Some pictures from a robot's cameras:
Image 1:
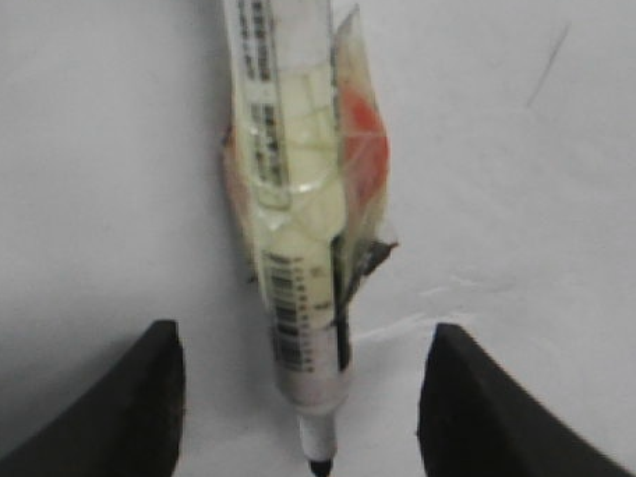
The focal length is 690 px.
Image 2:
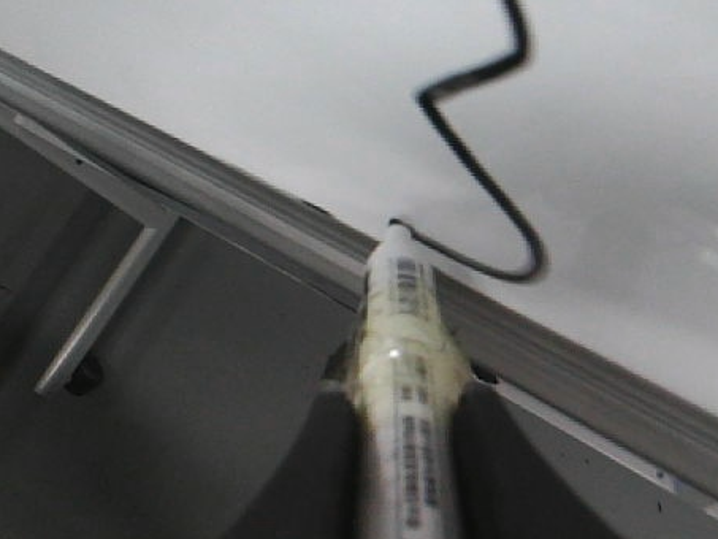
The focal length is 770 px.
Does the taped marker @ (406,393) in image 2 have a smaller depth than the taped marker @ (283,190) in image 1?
no
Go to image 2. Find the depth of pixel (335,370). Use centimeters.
13.4
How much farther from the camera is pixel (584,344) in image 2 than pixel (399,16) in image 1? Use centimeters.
5.1
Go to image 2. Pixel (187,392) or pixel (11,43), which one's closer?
pixel (11,43)
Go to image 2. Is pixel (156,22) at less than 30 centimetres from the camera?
yes
